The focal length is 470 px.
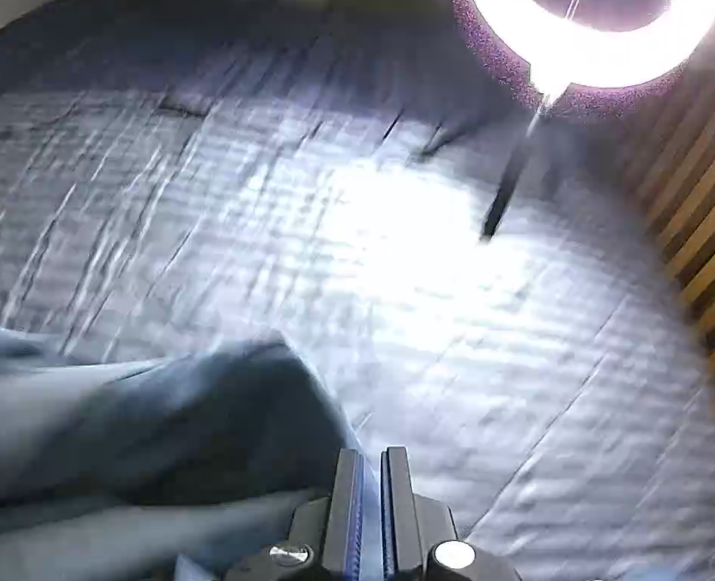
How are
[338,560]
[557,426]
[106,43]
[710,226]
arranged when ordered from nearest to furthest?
[338,560], [557,426], [710,226], [106,43]

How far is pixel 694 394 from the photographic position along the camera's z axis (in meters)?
0.441

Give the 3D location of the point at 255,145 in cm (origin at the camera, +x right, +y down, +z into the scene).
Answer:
(-12.5, -18.0, 55.1)

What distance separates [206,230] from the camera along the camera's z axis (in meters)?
0.442

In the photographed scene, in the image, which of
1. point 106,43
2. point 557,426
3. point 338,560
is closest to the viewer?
point 338,560

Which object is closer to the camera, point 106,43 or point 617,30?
point 617,30

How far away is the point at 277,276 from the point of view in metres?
0.420

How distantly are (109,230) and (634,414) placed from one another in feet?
1.831

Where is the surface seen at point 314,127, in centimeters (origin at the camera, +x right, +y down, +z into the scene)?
(-5.8, -22.0, 60.2)

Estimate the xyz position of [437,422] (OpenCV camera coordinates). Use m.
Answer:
(0.063, 0.104, 0.358)

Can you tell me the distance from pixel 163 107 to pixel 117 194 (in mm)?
201

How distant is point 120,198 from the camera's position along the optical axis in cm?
45.0

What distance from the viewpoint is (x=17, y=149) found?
481 millimetres

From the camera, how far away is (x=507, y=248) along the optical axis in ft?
1.697

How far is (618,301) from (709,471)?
0.233m

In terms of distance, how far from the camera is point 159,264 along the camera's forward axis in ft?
1.323

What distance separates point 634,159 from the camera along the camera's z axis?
69.0 cm

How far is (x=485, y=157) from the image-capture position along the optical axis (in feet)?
2.111

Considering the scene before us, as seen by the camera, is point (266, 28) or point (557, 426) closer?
point (557, 426)

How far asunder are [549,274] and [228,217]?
35.6cm

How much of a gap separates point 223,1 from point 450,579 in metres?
1.241

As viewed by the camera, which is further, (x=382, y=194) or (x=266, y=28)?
(x=266, y=28)

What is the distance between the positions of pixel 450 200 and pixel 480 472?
33.1cm
